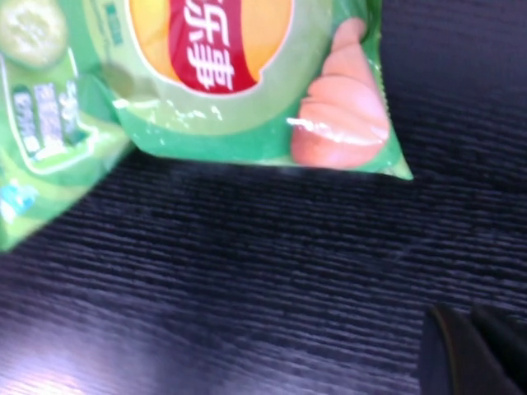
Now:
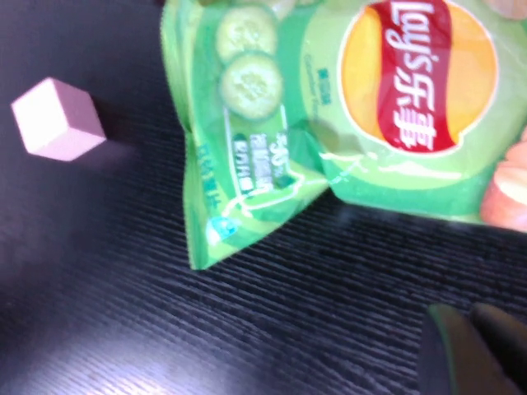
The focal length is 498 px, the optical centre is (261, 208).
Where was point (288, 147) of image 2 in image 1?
[77, 97]
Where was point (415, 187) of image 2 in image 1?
[222, 132]
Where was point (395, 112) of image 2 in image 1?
[189, 49]
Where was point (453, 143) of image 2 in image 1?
[254, 81]
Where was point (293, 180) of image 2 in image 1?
[85, 135]
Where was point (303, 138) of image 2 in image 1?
[93, 85]
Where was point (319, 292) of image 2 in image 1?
[156, 257]
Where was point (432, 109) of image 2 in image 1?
[227, 44]
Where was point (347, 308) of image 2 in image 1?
[187, 269]
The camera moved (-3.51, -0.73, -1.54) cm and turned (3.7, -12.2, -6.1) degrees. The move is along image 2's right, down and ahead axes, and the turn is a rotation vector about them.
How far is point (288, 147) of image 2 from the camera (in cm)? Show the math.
Match in image 1: (77, 97)
Lens distortion: small
Corrected for the turn = (77, 97) rotated by (-3.7, 12.2, 6.1) degrees = (202, 123)
Shift in x = 202 - 288 = -86 px
Pixels from centre = 202 - 261 = -59 px
Depth = (focal length · move right - pixels from centre · move ahead) / shift = (498 · (-3.51) - (-59) · (-1.54)) / (-86) = (-1747.98 - 90.86) / (-86) = -1838.84 / (-86) = 21.4 cm
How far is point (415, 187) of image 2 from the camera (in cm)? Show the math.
Match in image 1: (222, 132)
Lens distortion: small
Corrected for the turn = (222, 132) rotated by (-3.7, 12.2, 6.1) degrees = (335, 166)
Shift in x = 335 - 415 = -80 px
Pixels from centre = 335 - 261 = 74 px
Depth = (focal length · move right - pixels from centre · move ahead) / shift = (498 · (-3.51) - 74 · (-1.54)) / (-80) = (-1747.98 - (-113.96)) / (-80) = -1634.02 / (-80) = 20.4 cm
